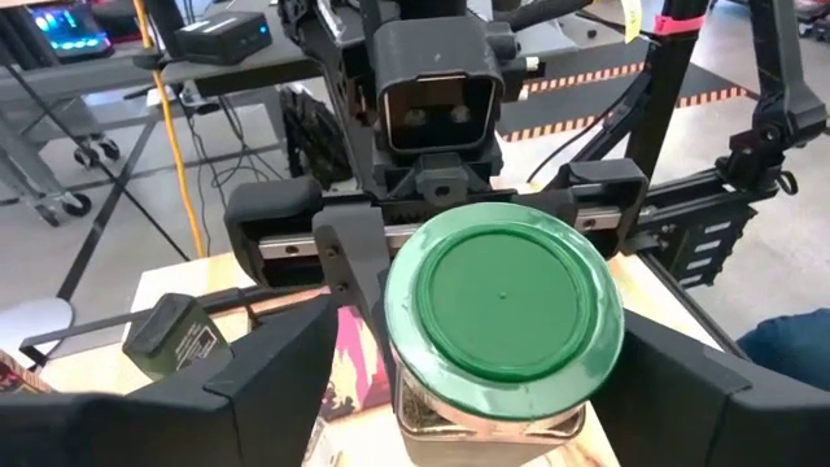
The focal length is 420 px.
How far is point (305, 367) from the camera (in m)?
0.083
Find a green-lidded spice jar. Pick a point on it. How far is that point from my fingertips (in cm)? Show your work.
Where the fingertips would meet: pixel (457, 311), depth ≈ 11.0 cm
Green-lidded spice jar: pixel (502, 297), depth ≈ 7.6 cm
Ahead = object depth - fingertip depth = 7.6 - 11.0 = -3.4 cm
Right of the fingertips ≈ 0.5 cm
Down from the fingertips ≈ -0.8 cm
Distance = sqrt(ahead^2 + right^2 + down^2) = sqrt((-3.4)^2 + 0.5^2 + (-0.8)^2) = 3.5 cm
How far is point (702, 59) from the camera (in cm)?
284.7
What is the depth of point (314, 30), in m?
0.460
